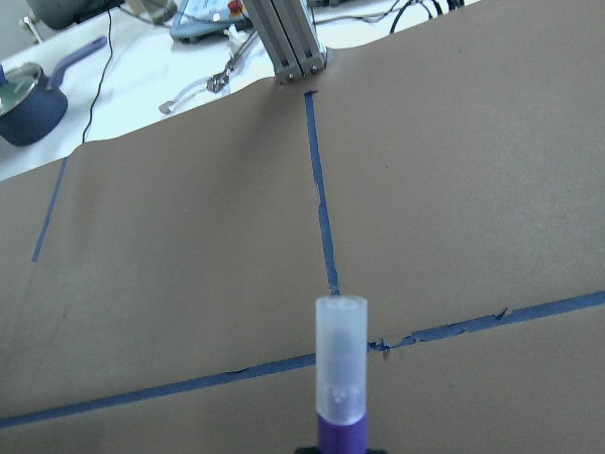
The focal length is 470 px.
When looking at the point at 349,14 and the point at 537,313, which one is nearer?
the point at 537,313

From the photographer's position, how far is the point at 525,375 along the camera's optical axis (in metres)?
0.335

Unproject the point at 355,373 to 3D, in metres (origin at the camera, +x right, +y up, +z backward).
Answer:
(0.015, -0.043, -0.135)

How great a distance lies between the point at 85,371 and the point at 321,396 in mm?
427

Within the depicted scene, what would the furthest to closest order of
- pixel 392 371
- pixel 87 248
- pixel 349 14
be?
pixel 349 14, pixel 87 248, pixel 392 371

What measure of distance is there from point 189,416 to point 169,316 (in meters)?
0.108

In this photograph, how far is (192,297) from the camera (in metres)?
0.486

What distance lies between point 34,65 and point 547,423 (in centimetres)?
112.5

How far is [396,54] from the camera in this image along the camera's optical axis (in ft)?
1.892

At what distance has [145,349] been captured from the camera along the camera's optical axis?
1.544 feet

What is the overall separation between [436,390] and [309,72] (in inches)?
16.59

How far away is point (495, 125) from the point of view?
46.6 cm

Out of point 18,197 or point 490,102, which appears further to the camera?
point 18,197

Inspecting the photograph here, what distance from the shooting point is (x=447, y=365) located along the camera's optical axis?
0.358 meters

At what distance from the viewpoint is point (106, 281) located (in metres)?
0.544

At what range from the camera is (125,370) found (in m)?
0.465

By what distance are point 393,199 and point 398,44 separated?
238mm

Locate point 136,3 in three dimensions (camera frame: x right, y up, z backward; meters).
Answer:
(-0.380, 0.513, -1.070)

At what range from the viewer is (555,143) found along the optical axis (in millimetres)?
431

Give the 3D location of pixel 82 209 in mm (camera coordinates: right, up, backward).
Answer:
(-301, 23, -638)

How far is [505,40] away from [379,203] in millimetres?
246

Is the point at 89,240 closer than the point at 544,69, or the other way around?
the point at 544,69

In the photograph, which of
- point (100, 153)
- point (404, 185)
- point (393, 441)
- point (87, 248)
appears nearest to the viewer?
point (393, 441)
